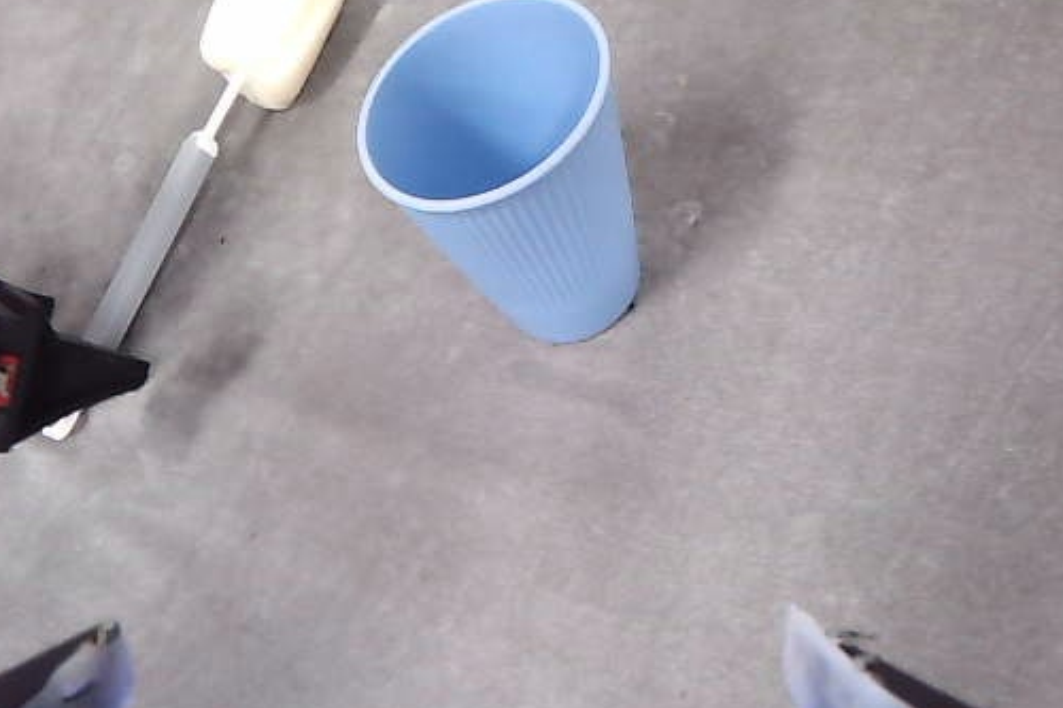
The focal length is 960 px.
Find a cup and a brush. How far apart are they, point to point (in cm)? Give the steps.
Cup: pixel (504, 158), depth: about 36.5 cm
Brush: pixel (164, 222), depth: about 47.9 cm
Difference in the image plane: about 16.5 cm
Depth difference = 47.9 - 36.5 = 11.4 cm
Distance = sqrt(difference in the image plane^2 + depth difference^2) = sqrt(16.5^2 + 11.4^2) = 20.1 cm
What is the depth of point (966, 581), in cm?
29.6
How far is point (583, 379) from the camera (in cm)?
37.2
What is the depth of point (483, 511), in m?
0.37
